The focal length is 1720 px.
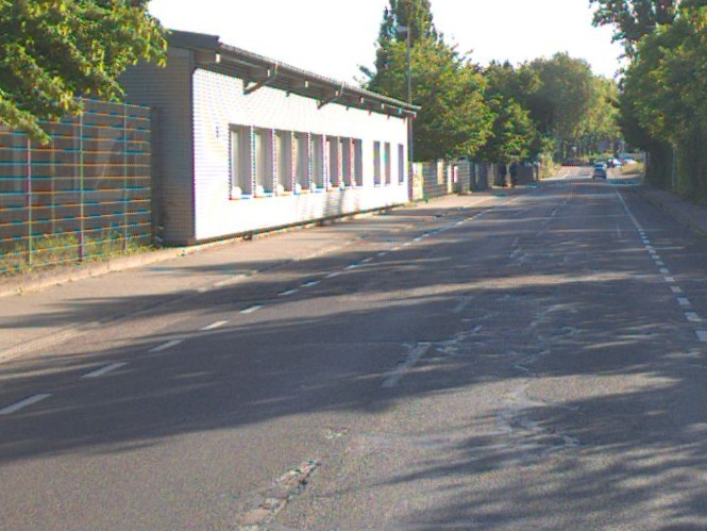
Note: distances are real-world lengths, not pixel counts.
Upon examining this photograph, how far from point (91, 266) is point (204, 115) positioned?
7422mm

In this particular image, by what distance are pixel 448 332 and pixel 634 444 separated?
6419mm

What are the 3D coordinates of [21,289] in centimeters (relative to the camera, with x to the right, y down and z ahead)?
(-424, 29, 2330)

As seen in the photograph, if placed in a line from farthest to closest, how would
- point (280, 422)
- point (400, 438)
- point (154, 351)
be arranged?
1. point (154, 351)
2. point (280, 422)
3. point (400, 438)

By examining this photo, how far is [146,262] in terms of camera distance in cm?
2942

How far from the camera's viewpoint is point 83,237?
92.2ft

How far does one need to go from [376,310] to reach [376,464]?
9.54 metres

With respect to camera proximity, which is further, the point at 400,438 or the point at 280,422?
the point at 280,422

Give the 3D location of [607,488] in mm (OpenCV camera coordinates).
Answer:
(1191, 1004, 8073)

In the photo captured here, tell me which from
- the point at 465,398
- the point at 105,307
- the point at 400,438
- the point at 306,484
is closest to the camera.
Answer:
the point at 306,484

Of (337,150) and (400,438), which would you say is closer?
(400,438)

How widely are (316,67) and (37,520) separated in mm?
36346

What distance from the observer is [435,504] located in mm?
7837

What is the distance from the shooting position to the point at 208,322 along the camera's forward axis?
18.2m

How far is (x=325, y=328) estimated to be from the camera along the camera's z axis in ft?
54.3

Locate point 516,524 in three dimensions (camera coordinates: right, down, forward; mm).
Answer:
(683, 1040, 7297)

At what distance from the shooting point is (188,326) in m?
17.9

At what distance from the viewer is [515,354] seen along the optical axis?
13.6 metres

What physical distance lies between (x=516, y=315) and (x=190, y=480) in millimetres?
8866

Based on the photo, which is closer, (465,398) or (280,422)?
(280,422)

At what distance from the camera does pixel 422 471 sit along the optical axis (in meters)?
8.56

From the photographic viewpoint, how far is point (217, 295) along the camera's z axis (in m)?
22.3

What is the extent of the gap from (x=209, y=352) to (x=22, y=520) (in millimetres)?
6947
